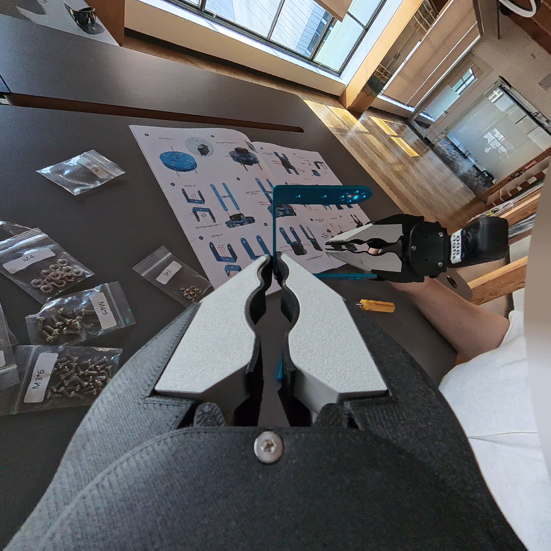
### How far away does pixel [395, 280] sit from the point where this was shot?
(A) 12.6 in
(B) 8.0 in
A

### How far back from the lens is pixel [210, 171]?
(A) 26.5 in
(B) 51.6 in
(C) 13.7 in
(D) 100.2 in
C

### Guess how far pixel [78, 310] is from the lens.
(A) 7.3 in
(B) 3.5 in
(C) 1.7 in
A

### Does pixel [71, 34] or pixel [509, 444] sit farther from the camera?
(A) pixel [71, 34]
(B) pixel [509, 444]
A

### Guess how far pixel [39, 408] is from the lens.
(A) 9.9 in
(B) 16.4 in
(C) 6.0 in
C

### Distance between pixel [395, 280] and pixel [71, 34] please
(A) 23.0 in
(B) 14.2 in
A

